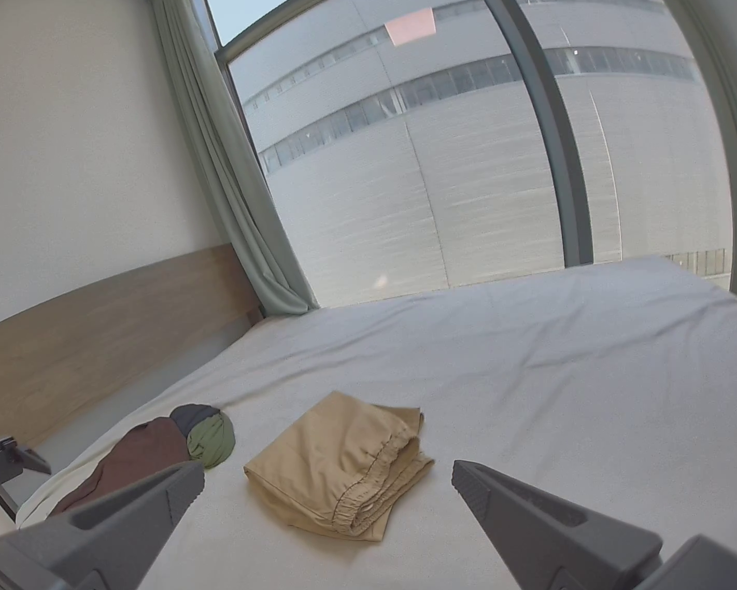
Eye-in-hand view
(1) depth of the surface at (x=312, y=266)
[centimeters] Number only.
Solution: 143.4
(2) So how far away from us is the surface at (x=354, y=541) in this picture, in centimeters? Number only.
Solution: 23.9
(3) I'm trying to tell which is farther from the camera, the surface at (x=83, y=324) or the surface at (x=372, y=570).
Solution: surface at (x=83, y=324)
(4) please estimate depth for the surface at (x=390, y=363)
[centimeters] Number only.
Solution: 65.4
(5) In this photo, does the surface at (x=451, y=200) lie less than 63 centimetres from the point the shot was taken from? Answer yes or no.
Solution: No.
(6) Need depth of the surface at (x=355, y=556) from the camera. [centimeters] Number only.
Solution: 22.1
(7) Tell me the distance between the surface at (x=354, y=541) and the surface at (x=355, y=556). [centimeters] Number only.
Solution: 1.9
